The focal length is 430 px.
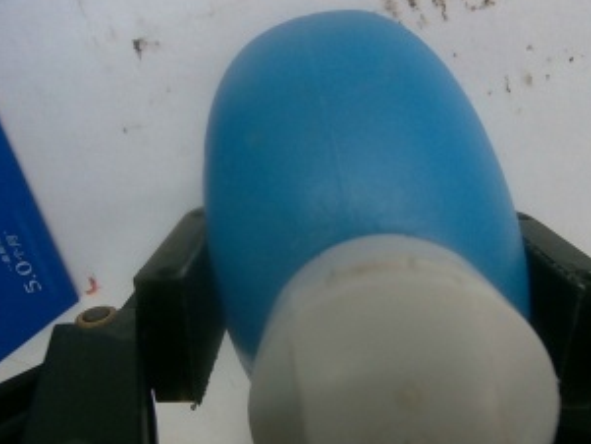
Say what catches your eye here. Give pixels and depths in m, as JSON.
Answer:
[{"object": "blue bottle", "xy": [358, 167], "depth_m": 0.069}]

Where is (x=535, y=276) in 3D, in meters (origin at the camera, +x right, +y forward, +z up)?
(0.046, 0.080, -0.010)

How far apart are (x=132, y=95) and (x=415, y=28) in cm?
14.6

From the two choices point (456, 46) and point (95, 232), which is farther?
point (95, 232)

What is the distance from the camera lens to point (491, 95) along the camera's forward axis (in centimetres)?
21.0

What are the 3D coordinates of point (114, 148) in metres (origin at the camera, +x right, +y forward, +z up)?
(-0.096, 0.229, 0.039)

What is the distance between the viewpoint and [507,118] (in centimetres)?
21.2

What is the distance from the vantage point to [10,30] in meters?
0.22

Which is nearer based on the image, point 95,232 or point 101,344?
point 101,344

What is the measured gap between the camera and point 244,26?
0.21 m

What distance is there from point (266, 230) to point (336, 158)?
0.02 m

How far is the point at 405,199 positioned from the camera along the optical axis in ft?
0.22

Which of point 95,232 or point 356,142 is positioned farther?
point 95,232

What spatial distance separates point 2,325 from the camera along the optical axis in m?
0.20

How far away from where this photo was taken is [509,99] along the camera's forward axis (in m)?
0.21

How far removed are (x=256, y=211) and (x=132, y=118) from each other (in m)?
0.18

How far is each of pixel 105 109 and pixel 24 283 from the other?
0.10m

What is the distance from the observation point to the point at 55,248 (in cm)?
24.5
